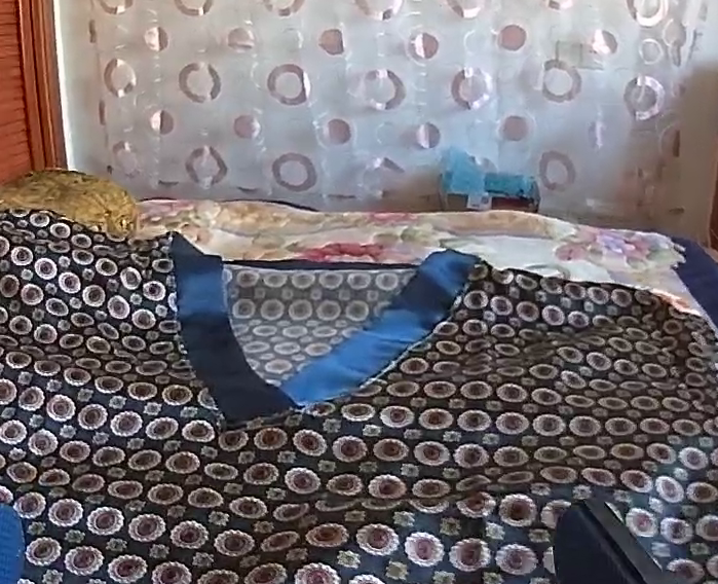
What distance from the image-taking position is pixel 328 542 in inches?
9.30

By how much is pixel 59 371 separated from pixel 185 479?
0.383 ft

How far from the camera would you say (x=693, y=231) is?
2003 millimetres

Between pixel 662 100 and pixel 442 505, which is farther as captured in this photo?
pixel 662 100

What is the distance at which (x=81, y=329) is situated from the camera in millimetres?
370

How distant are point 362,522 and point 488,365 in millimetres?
155

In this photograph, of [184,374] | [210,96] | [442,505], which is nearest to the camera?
[442,505]

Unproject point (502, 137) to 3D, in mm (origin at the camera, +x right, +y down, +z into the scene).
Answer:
(478, -507, 2022)

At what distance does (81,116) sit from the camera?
2.12m

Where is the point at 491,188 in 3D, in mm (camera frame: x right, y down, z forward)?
(425, -329, 1991)

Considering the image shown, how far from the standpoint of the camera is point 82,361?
34.4 centimetres

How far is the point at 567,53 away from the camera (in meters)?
1.88

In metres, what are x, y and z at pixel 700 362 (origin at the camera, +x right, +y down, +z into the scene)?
(0.227, 0.044, 0.377)

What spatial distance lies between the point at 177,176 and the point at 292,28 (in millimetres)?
671

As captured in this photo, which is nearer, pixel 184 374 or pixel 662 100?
pixel 184 374

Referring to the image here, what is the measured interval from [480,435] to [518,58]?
6.131 feet

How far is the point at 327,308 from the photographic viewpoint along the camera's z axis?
1.436 ft

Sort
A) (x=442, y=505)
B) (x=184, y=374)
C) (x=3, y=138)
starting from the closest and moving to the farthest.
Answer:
1. (x=442, y=505)
2. (x=184, y=374)
3. (x=3, y=138)

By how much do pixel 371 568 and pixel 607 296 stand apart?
1.006 feet

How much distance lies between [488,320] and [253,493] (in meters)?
0.22

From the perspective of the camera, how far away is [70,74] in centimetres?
205.6

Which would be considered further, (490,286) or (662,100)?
(662,100)

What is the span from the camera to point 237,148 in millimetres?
2134
